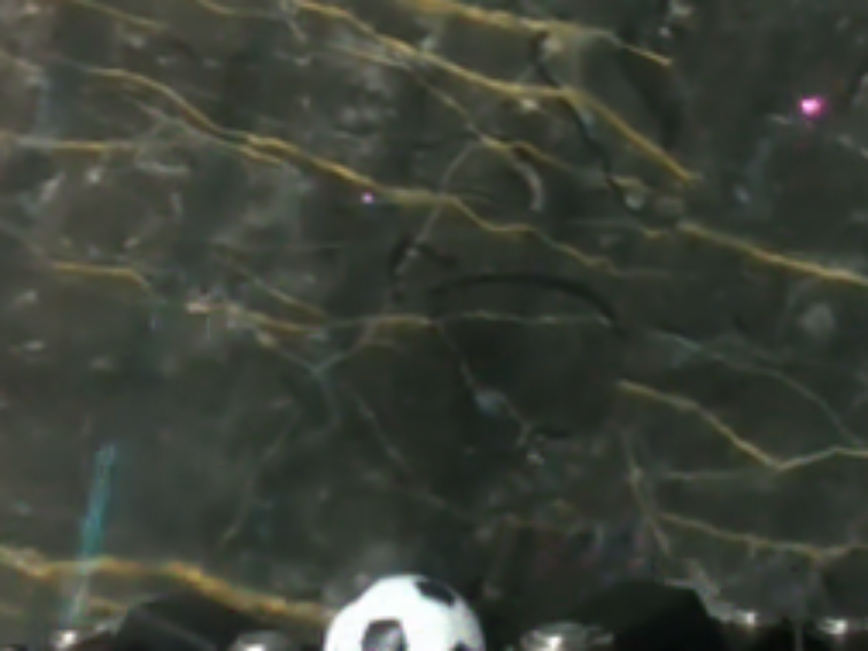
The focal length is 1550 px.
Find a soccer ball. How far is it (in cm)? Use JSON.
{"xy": [404, 621], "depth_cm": 33.7}
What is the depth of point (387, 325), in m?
0.367
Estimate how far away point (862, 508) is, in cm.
37.8
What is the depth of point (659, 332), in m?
0.373
